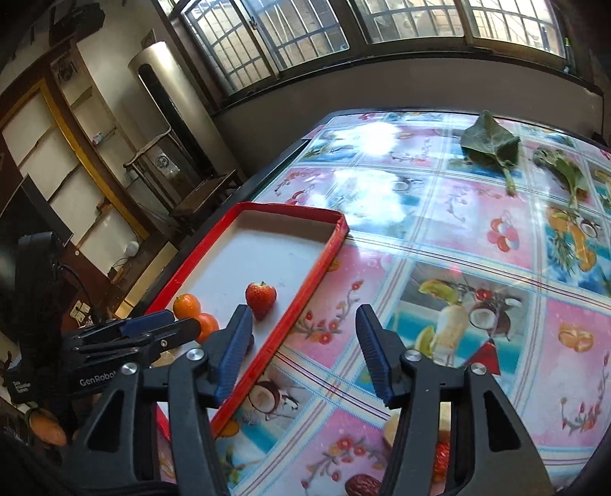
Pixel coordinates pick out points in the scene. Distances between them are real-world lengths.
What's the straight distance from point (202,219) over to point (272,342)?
51.1 inches
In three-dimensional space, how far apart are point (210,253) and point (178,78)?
69.3 inches
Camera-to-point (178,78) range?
48.1 inches
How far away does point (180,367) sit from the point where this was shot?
2.6 inches
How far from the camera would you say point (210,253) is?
13.2 inches
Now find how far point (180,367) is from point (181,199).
66.6 inches
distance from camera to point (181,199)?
58.6 inches
